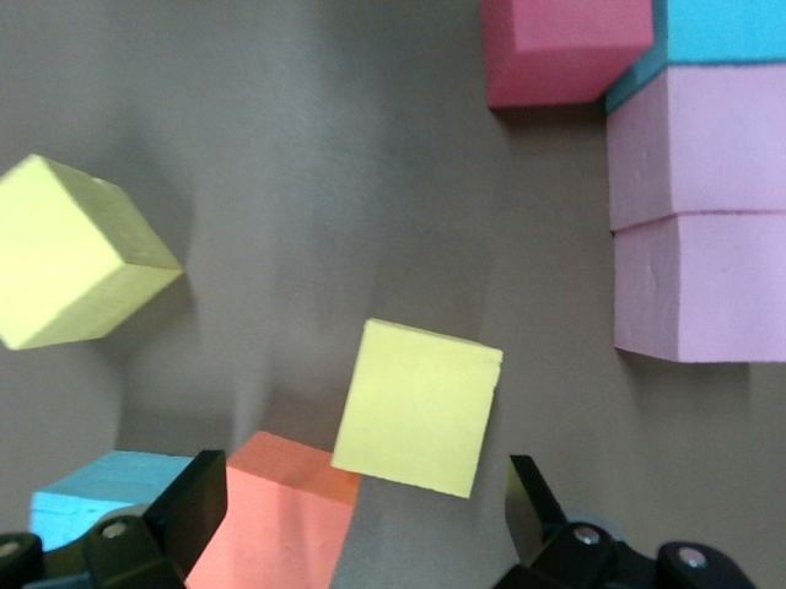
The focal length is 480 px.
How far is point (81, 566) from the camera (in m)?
0.097
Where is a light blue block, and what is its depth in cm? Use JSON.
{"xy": [124, 479], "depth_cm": 22.1}
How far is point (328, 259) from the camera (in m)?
0.259
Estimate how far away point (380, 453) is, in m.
0.199
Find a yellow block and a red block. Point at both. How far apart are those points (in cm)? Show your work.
Yellow block: at (421, 392), depth ~ 20.0 cm
Red block: at (555, 52), depth ~ 20.7 cm
Gap across the image ~ 15.9 cm
Depth gap = 20.7 - 20.0 = 0.7 cm
Straight-line distance = sqrt(gap across the image**2 + depth gap**2) = sqrt(15.9**2 + 0.7**2) = 15.9 cm
